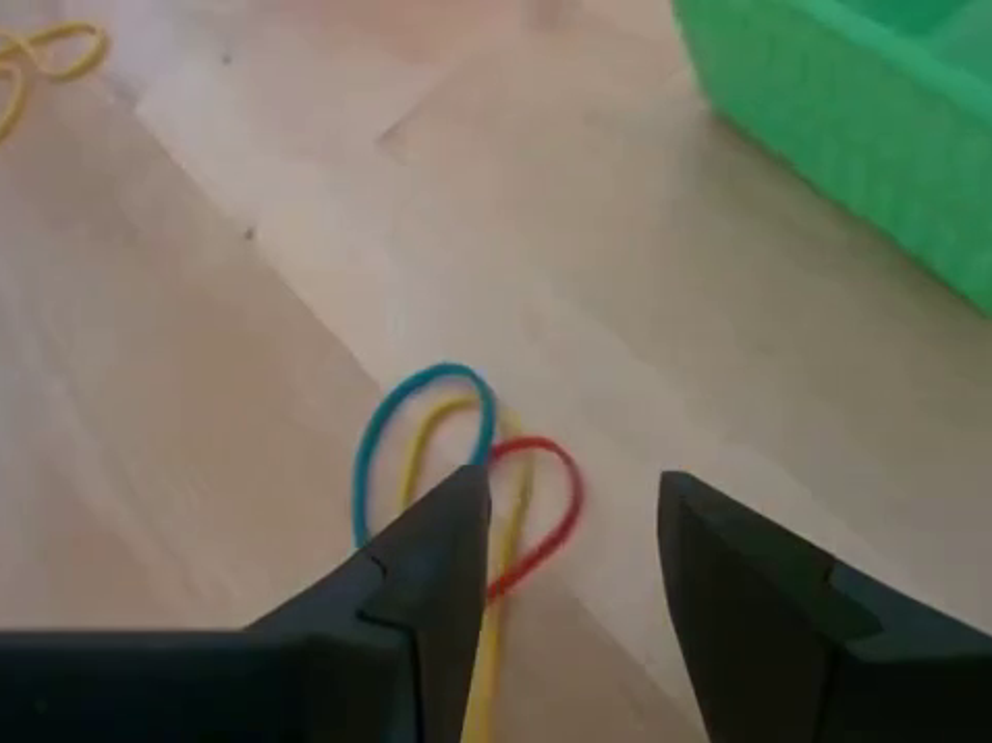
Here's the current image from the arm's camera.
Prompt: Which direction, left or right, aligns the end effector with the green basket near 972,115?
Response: right

